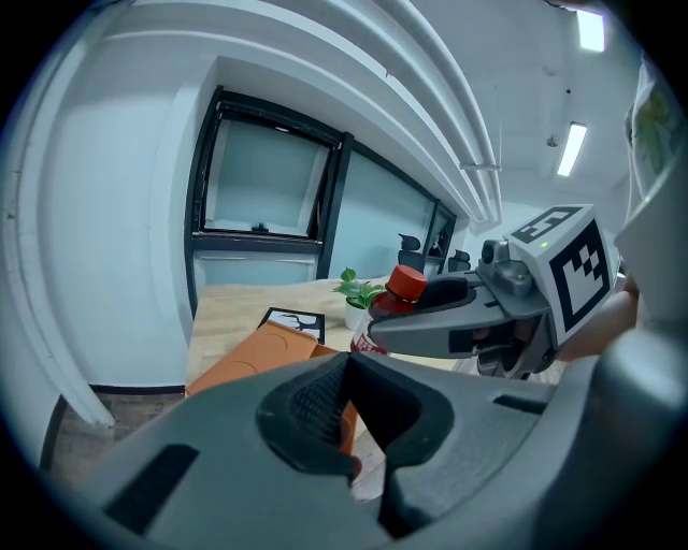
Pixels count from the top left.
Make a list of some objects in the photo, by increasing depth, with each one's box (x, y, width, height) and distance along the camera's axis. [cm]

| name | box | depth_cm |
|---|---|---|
| orange box | [186, 321, 171, 133] | 31.7 |
| green potted plant | [333, 267, 52, 63] | 49.5 |
| black and white card | [259, 307, 66, 37] | 53.0 |
| black office chair | [398, 234, 27, 39] | 155.3 |
| black office chair | [447, 249, 24, 23] | 240.3 |

